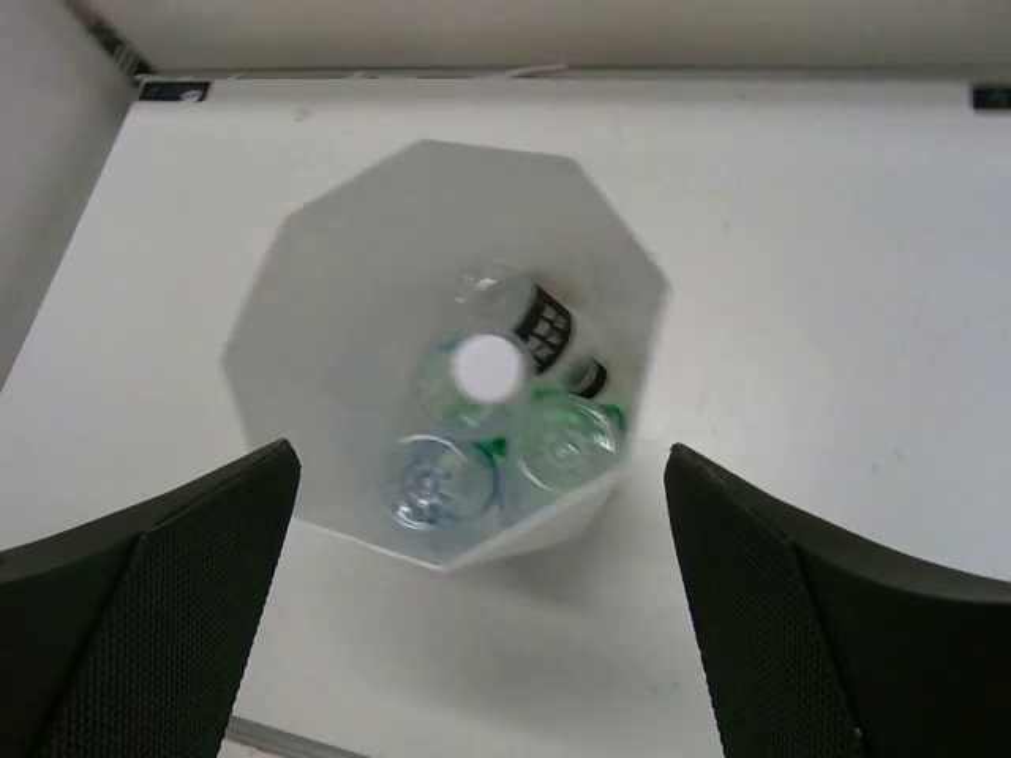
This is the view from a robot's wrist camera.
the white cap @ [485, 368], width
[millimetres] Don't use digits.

Thirty-eight millimetres.

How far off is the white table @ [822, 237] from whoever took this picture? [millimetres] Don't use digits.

Five hundred sixty-eight millimetres.

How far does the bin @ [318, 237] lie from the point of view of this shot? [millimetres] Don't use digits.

Three hundred twenty-three millimetres.

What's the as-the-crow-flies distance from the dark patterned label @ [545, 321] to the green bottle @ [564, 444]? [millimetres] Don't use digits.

Seventy-seven millimetres.

